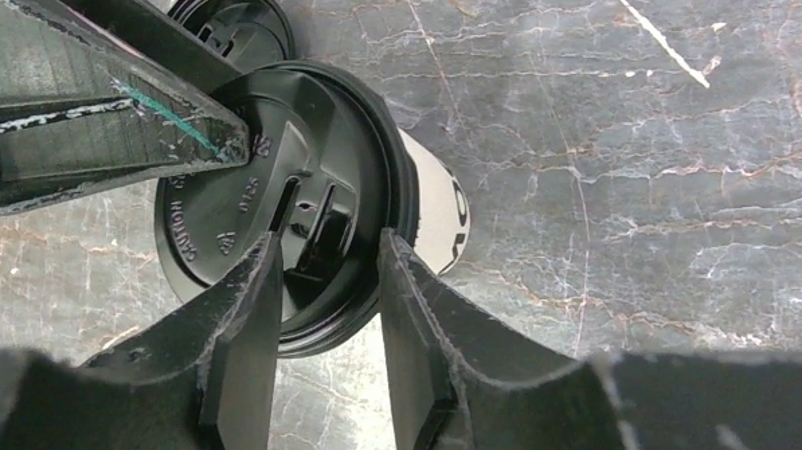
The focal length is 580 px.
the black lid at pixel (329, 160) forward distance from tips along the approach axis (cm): 2.4
